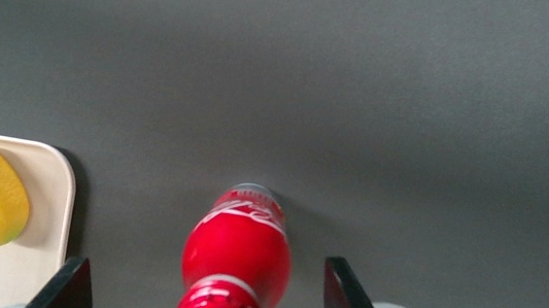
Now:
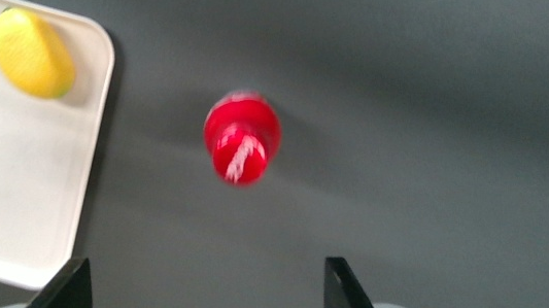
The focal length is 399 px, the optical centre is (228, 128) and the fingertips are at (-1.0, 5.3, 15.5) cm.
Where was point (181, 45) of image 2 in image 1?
[155, 158]
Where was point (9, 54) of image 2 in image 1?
out of view
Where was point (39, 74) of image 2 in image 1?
out of view
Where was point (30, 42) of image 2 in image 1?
out of view
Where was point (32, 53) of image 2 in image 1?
out of view
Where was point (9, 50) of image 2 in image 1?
out of view
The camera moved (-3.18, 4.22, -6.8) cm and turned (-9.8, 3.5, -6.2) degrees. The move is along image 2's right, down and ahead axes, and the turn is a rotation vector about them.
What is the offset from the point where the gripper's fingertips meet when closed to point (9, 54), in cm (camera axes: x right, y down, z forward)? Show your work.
Match in image 1: out of view, so can't triangulate
Depth by eye: about 32.2 cm
Right of the camera: about -17.9 cm
Down from the camera: about -6.1 cm
From the fingertips = (right, down, depth) - fingertips = (-17.9, -6.1, 32.2) - (-1.0, 5.3, 15.5) = (-16.9, -11.4, 16.7) cm
Between the fingers? no
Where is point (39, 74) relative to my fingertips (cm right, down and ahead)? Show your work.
Match in image 1: out of view, so can't triangulate
Depth by eye: about 32.5 cm
Right of the camera = (x - centre x) * depth / focal length = (39 - 228) * 32.5 / 399 = -15.4 cm
Down from the camera = (y - centre y) * depth / focal length = (74 - 128) * 32.5 / 399 = -4.4 cm
From the fingertips = (right, down, depth) - fingertips = (-15.4, -4.4, 32.5) - (-1.0, 5.3, 15.5) = (-14.4, -9.7, 17.0) cm
Between the fingers? no
